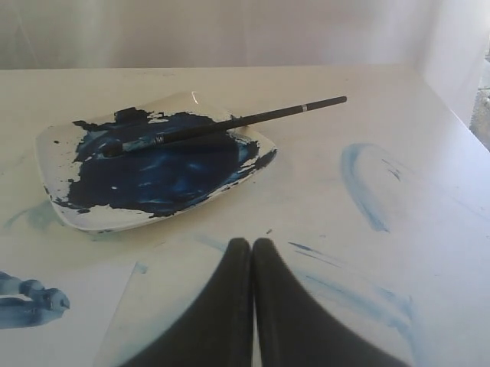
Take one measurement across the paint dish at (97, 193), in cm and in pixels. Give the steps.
Real size: about 24.3 cm
Edge pixels: (45, 189), (258, 133)
Apparent size = sqrt((258 - 45)^2 + (189 - 133)^2) = 220 px
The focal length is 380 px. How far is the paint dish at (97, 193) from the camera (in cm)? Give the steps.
Distance = focal length * real size / apparent size = 380 * 24.3 / 220 = 42.0 cm
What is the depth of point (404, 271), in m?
0.31
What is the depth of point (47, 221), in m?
0.38
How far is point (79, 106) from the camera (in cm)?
59.3
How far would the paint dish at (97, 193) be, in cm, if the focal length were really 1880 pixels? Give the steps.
Distance = focal length * real size / apparent size = 1880 * 24.3 / 220 = 207.7 cm
